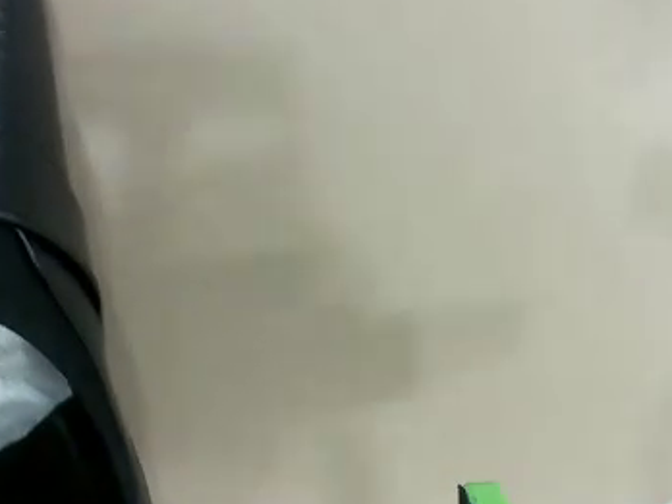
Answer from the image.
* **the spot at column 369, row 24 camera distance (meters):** 0.232
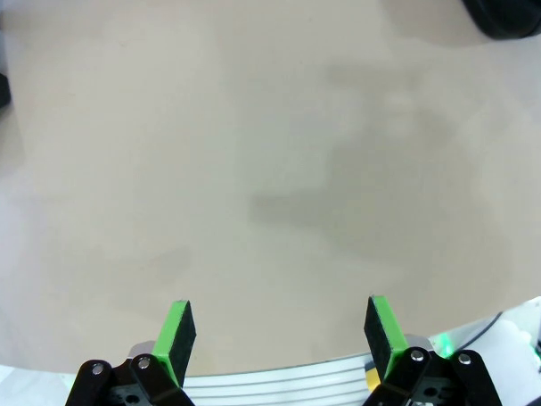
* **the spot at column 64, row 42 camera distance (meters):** 0.272
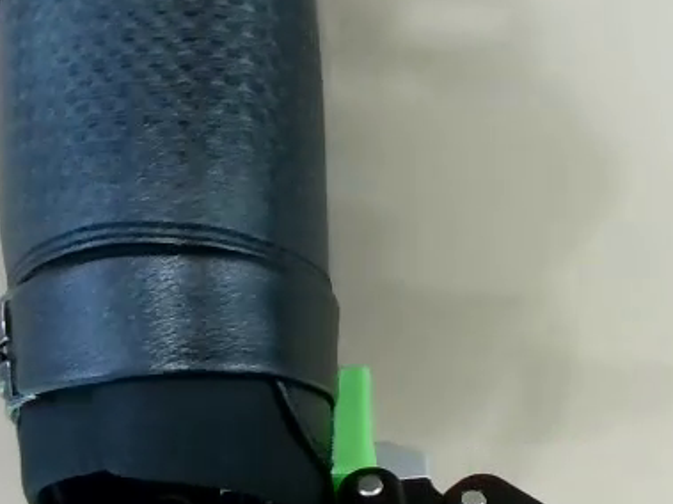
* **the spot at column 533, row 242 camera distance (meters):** 0.199
